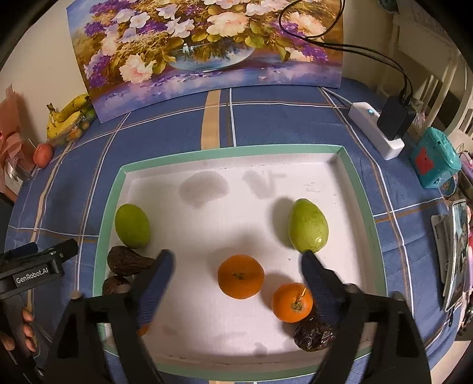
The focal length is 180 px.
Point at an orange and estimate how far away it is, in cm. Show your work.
Position in the image: (240, 273)
Edges: (217, 276), (264, 276)
Apparent size = 264 − 217 = 47 px
Real size ≈ 3.8 cm
Distance from the camera = focal length × real size ÷ apparent size = 180 × 3.8 ÷ 47 = 14.6 cm
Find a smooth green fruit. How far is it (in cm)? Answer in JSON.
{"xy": [307, 221], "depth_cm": 14.6}
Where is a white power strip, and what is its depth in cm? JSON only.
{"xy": [363, 115], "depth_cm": 22.6}
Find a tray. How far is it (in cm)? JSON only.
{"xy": [212, 206], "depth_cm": 20.1}
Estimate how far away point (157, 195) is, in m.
0.214
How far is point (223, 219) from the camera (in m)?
0.192
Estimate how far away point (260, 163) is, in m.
0.218
